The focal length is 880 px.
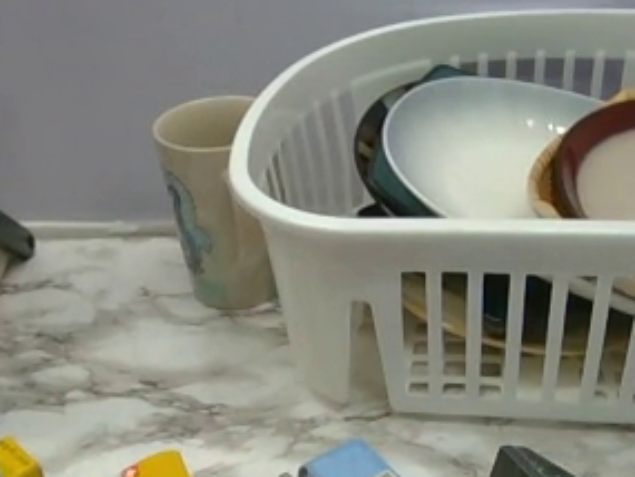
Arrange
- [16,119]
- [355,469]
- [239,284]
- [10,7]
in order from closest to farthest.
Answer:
[355,469] < [239,284] < [10,7] < [16,119]

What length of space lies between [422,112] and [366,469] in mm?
258

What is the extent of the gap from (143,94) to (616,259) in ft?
1.475

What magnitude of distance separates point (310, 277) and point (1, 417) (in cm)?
25.1

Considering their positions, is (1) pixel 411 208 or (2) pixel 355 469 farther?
(1) pixel 411 208

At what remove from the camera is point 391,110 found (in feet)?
1.988

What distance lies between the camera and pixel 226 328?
65.9 centimetres

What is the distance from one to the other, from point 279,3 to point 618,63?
26.7 cm

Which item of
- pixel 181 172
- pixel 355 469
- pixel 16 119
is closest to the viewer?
pixel 355 469

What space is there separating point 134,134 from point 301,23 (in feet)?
0.573

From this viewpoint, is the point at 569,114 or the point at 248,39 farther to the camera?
the point at 248,39

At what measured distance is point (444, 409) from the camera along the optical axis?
547 millimetres

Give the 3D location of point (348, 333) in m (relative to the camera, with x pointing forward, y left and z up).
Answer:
(0.520, -0.018, -0.057)

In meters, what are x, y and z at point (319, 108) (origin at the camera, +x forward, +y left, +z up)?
(0.665, -0.001, 0.094)

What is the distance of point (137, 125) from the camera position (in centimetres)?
77.2

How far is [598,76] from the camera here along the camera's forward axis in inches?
28.08

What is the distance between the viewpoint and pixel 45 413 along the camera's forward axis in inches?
23.12

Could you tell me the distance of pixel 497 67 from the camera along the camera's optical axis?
721 millimetres

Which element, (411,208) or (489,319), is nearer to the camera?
(489,319)

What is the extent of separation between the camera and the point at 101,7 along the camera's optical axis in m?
0.722

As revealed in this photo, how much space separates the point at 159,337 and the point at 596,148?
0.335 metres

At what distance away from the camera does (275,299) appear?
0.686 metres

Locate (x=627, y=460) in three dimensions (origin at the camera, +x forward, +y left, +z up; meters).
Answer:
(0.519, -0.185, -0.133)
